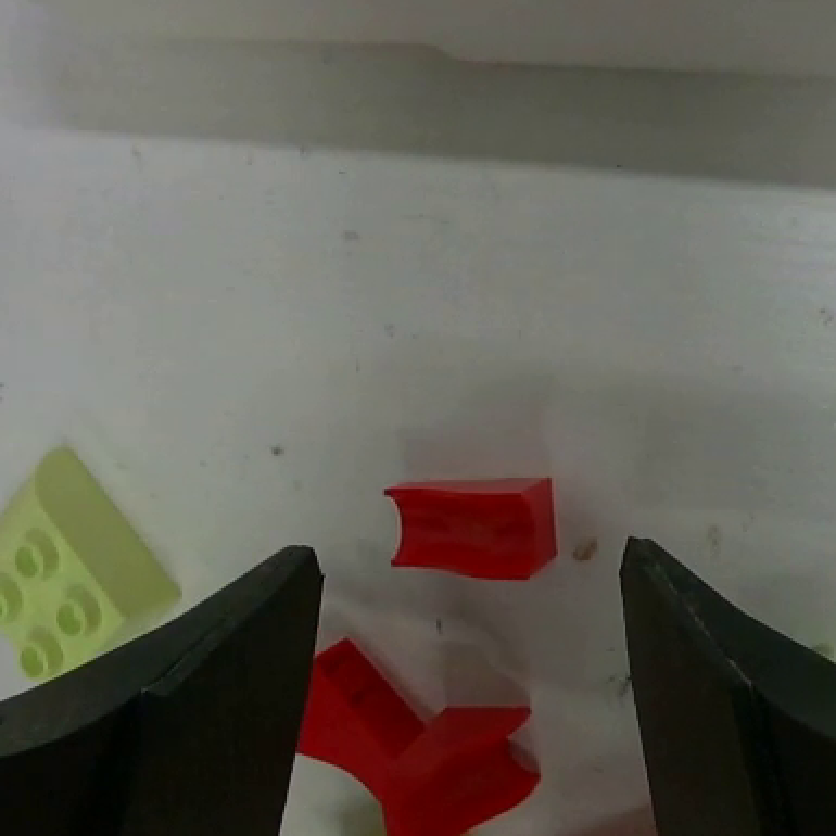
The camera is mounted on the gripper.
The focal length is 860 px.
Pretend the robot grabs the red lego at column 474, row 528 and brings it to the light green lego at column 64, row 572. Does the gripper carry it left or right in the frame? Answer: left
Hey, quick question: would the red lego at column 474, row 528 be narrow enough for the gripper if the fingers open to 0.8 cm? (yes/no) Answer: no
